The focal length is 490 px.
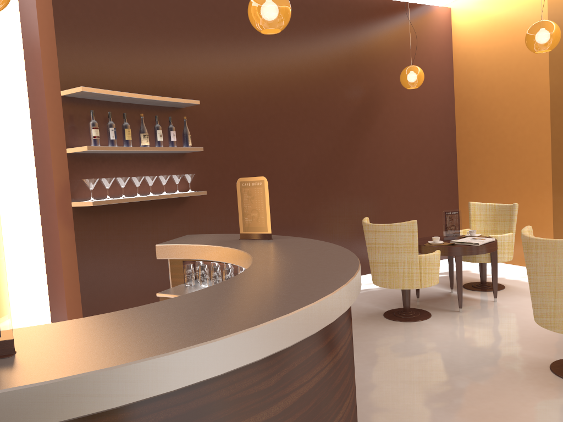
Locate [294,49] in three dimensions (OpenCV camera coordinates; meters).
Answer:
(0.16, -1.95, 5.86)

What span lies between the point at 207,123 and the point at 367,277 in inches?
124

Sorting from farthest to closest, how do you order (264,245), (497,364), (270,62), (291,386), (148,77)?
1. (270,62)
2. (148,77)
3. (497,364)
4. (264,245)
5. (291,386)

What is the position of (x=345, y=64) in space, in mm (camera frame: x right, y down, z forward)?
(821, -1902, 6305)

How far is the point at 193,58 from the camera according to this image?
4.92 metres

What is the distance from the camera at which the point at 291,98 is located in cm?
584

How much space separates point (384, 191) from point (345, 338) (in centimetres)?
495

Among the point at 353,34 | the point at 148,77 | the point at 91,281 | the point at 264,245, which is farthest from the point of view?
the point at 353,34

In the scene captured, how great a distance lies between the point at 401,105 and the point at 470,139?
118cm

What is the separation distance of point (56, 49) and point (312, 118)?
10.2ft

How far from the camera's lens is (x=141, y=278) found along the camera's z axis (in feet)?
14.5

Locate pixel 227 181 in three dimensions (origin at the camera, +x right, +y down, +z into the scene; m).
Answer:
(-0.58, -0.32, 5.25)

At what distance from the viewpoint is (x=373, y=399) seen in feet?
10.5

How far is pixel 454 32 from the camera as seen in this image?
7.14 m

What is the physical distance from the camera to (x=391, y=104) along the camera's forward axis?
265 inches

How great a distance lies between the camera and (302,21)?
5914mm

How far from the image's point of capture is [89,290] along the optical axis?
3.97 metres

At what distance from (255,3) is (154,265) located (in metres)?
2.51

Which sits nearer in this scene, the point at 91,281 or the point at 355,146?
the point at 91,281

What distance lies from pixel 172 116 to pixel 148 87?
0.36m

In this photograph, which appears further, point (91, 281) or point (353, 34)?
point (353, 34)

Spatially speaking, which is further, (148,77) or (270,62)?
(270,62)

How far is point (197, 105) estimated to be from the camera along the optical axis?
495cm
